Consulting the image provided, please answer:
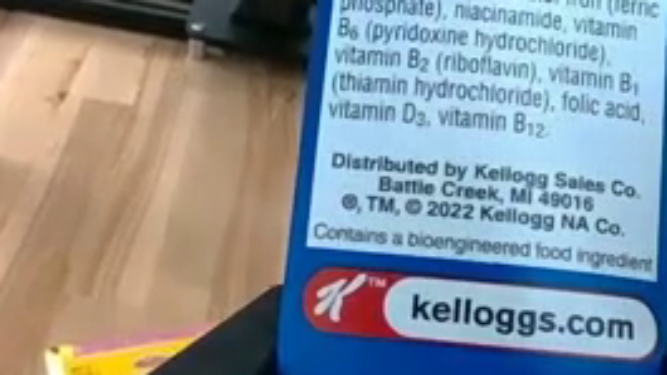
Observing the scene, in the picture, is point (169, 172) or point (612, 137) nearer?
point (612, 137)

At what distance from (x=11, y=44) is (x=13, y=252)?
0.675ft

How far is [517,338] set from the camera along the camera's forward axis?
8.3 centimetres

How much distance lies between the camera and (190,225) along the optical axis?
512mm

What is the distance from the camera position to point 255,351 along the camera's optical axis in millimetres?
84

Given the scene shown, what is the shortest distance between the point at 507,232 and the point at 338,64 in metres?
0.03

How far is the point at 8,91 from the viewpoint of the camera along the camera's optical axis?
573 millimetres

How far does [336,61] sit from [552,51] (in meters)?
0.02

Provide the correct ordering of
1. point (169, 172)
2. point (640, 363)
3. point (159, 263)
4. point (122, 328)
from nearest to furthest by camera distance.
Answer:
point (640, 363) < point (122, 328) < point (159, 263) < point (169, 172)

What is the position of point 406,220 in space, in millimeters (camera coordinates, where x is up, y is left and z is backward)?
(-3, -8, -85)

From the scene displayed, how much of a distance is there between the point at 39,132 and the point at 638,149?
517 mm

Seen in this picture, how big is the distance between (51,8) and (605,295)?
627mm

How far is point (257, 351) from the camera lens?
0.277 feet

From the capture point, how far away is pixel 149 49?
637 millimetres

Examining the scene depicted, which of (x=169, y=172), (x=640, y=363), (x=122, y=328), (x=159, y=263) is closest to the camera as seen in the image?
(x=640, y=363)

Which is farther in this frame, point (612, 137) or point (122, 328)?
point (122, 328)

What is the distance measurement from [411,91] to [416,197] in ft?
0.04

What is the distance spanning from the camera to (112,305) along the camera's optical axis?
458mm

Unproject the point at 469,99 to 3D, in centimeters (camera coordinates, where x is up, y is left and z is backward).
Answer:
(0.9, -1.5, -8.6)

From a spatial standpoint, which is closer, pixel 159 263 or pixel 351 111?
pixel 351 111

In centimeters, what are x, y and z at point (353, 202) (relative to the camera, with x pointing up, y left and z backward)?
(-0.2, -0.2, -8.6)

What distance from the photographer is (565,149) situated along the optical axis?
0.280 ft

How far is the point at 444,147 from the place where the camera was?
86mm
